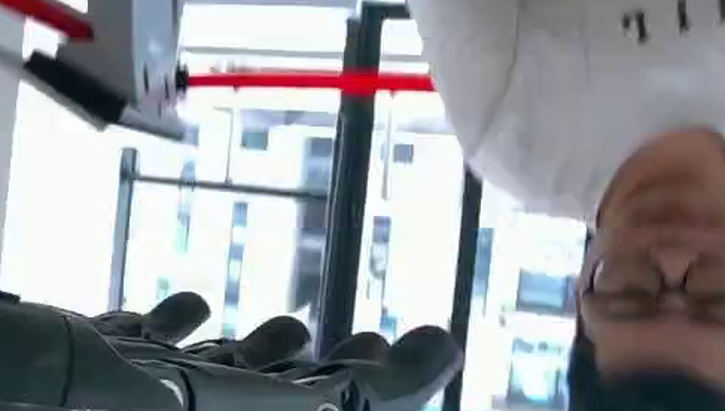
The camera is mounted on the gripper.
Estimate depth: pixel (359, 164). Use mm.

I'd say 3522 millimetres.

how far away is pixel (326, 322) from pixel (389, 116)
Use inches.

My estimate is 46.3 inches.

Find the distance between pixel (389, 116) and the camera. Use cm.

Somewhere near 357.8 centimetres.

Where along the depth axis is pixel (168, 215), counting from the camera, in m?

Depth: 3.694 metres.

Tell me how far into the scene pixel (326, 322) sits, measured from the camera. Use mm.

Roughly 3545 millimetres from the viewpoint.

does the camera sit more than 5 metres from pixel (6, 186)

nope

